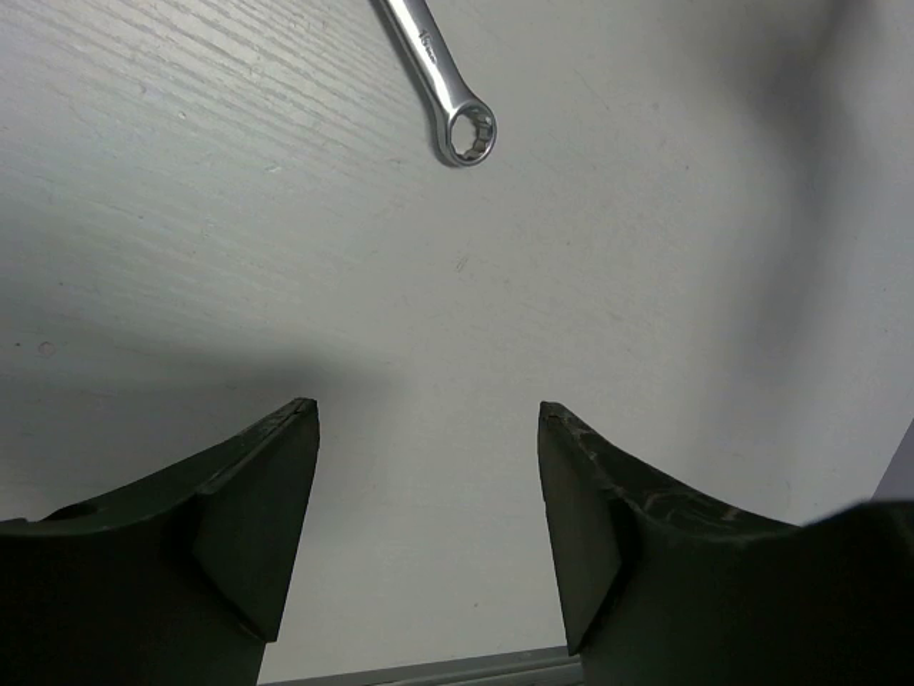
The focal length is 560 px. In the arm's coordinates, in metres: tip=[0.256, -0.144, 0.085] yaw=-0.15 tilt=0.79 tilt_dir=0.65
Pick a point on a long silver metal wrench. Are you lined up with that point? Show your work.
Long silver metal wrench: pixel (452, 99)
Where the gripper would land, going straight down: (319, 338)
Offset right in the picture: about 0.050 m
Offset up in the picture: about 0.081 m
Picture right, in the arm's axes = (cos(yaw), sin(yaw)) = (cos(-0.15), sin(-0.15)) = (0.989, -0.149)
Picture up, in the arm's axes = (-sin(yaw), cos(yaw)) = (0.149, 0.989)
Move = offset right * picture right + offset up * picture up = 0.050 * (0.989, -0.149) + 0.081 * (0.149, 0.989) = (0.062, 0.073) m
Goal = tip + move = (0.256, -0.144) + (0.062, 0.073) = (0.318, -0.071) m
Length of the move = sqrt(0.062^2 + 0.073^2) = 0.096 m
Lined up (within 0.02 m)? 0.096 >= 0.02, so no
